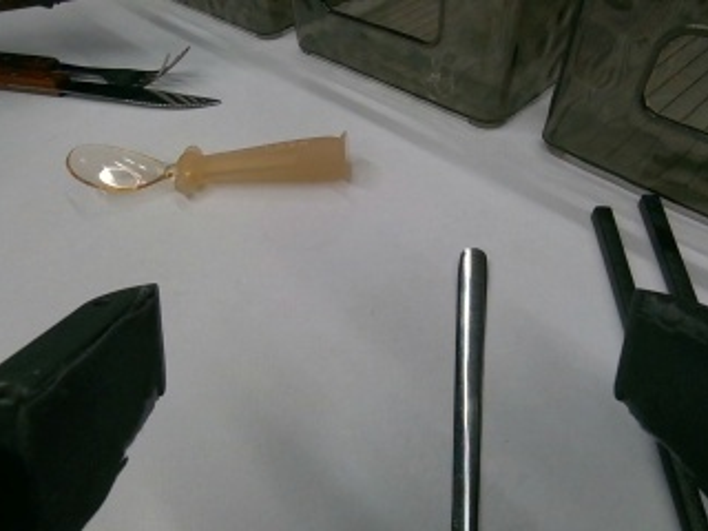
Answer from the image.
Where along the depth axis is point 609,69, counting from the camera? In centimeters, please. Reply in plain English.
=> 17.6 cm from the camera.
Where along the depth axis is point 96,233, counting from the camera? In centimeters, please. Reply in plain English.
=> 20.6 cm from the camera.
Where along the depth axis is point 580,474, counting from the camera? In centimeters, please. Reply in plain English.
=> 12.7 cm from the camera.
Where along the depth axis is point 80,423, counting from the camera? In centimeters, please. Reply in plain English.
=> 6.1 cm from the camera.
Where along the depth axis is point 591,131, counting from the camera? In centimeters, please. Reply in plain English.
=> 19.5 cm from the camera.
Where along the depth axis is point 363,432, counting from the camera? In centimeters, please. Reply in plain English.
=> 13.9 cm from the camera.
